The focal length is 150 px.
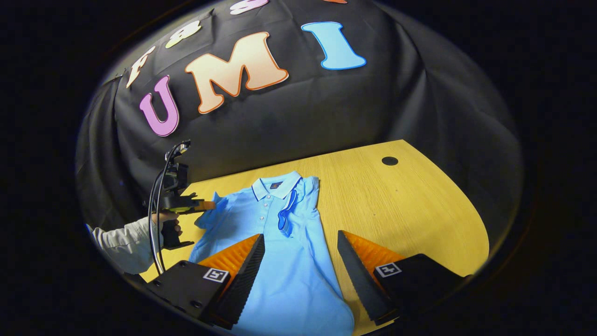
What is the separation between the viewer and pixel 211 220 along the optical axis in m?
0.361

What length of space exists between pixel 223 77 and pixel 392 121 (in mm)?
674

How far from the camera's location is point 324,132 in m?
0.522

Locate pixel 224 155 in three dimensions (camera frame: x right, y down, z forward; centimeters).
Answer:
(-31.3, -7.9, 56.9)

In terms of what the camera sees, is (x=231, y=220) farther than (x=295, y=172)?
No

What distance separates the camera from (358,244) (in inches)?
4.22

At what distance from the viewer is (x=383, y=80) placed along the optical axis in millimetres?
386

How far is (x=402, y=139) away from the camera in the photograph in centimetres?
52.0

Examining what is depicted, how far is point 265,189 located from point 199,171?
0.405 metres

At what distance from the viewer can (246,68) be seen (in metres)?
0.361

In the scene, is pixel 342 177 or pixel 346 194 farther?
pixel 342 177

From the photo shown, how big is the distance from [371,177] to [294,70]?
17.86 inches

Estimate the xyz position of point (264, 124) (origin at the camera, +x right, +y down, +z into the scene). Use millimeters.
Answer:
(-121, -189, 498)

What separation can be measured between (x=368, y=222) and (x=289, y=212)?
0.596ft

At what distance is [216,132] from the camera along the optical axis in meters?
0.503

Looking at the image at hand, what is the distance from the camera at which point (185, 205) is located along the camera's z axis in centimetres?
23.0

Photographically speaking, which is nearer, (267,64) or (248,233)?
(248,233)

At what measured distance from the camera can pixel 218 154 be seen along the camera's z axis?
56.5 centimetres

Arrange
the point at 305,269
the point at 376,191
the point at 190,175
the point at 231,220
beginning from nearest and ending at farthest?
the point at 305,269
the point at 376,191
the point at 231,220
the point at 190,175

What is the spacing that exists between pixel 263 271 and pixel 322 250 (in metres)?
0.128

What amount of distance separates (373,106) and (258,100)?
1.360 ft

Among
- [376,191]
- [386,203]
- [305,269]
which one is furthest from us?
[376,191]

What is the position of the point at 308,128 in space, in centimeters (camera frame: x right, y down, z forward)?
(3.3, -17.5, 51.2)
